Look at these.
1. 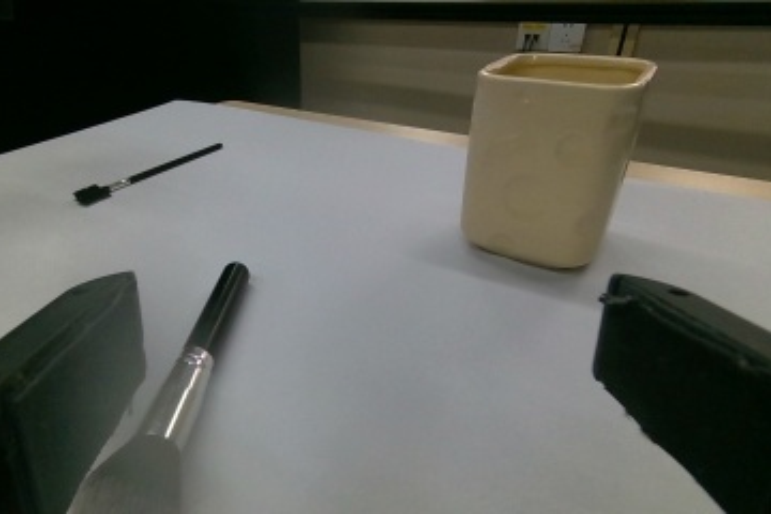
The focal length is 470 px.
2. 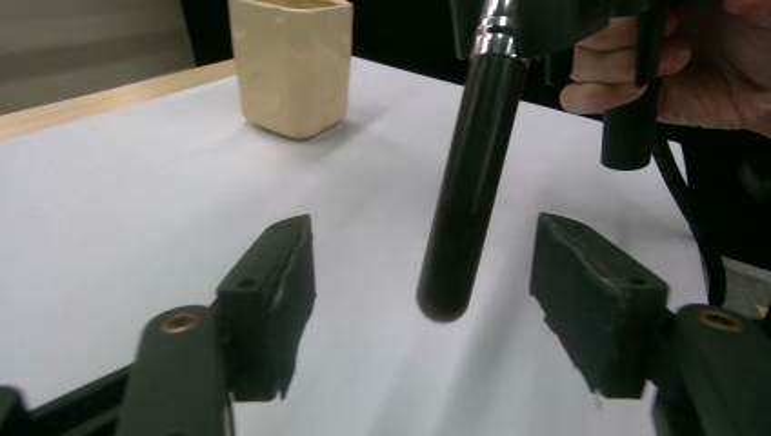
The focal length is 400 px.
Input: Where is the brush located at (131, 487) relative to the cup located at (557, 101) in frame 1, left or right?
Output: Left
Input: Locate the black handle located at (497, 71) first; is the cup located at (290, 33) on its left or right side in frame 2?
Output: Left
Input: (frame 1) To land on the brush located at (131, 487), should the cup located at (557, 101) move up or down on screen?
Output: Down
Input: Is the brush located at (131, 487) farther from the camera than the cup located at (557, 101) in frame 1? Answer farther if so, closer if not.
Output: Closer
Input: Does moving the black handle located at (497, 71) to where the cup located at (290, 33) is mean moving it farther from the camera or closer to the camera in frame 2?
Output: Farther
